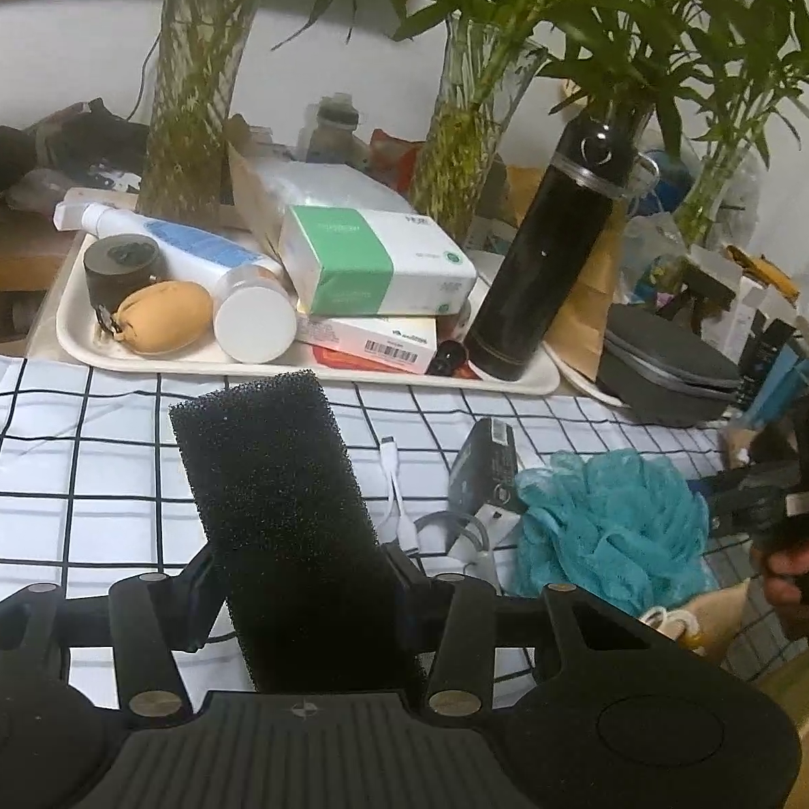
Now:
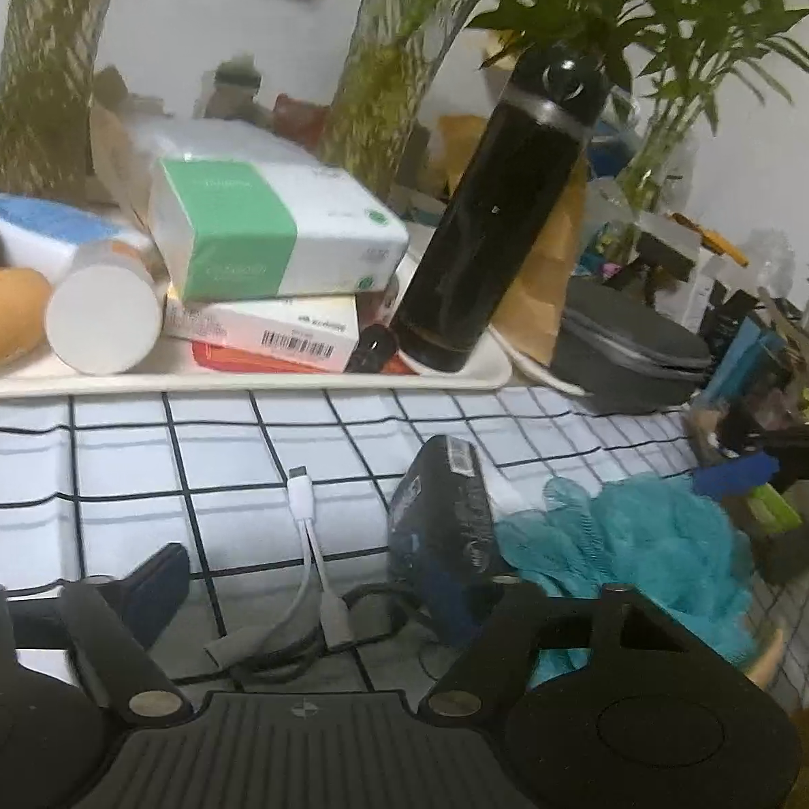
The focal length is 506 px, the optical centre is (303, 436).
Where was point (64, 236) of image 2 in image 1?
[217, 259]
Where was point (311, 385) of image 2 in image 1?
[400, 382]
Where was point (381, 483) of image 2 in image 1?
[446, 454]
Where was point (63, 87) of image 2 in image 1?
[204, 133]
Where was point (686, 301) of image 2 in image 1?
[728, 328]
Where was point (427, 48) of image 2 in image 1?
[496, 110]
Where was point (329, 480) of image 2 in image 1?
[410, 449]
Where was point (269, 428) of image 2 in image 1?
[368, 410]
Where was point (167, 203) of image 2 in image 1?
[296, 240]
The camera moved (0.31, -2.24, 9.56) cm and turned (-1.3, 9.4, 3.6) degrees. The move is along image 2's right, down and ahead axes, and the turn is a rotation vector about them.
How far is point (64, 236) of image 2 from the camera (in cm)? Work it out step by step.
In image 1: (217, 259)
Lens distortion: too large to triangulate
Estimated depth ≈ 24.3 cm
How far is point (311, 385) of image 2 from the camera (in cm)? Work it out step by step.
In image 1: (400, 382)
Lens distortion: small
Corrected for the turn = (400, 382) rotated by (1.3, -9.4, -3.6) degrees = (312, 368)
Disparity in y = 368 - 385 = -17 px
Pixels from centre = 368 - 436 = -68 px
Depth = (focal length × move down - pixels from centre × move ahead) / disparity = (506 × (-2.24) - (-68) × 9.56) / (-17) = (-1133.44 - (-650.08)) / (-17) = -483.36 / (-17) = 28.4 cm
